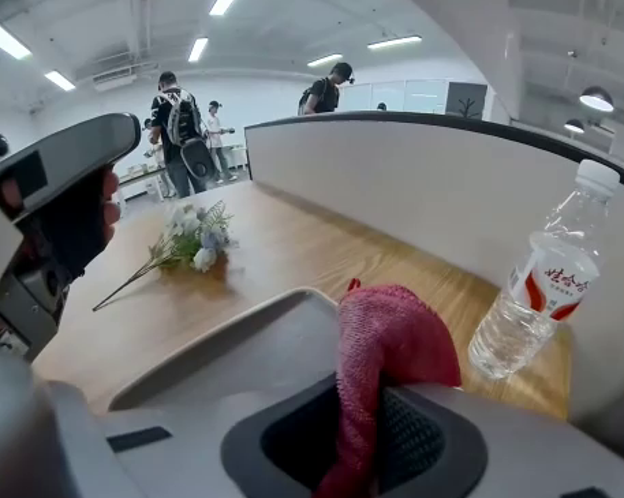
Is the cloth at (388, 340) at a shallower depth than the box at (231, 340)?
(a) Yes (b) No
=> (a) Yes
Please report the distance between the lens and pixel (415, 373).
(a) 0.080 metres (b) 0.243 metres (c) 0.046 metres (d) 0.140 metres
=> (a) 0.080 metres
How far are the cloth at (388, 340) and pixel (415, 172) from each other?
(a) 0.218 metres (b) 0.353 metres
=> (b) 0.353 metres
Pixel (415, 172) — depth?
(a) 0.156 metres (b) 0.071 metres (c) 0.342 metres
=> (c) 0.342 metres
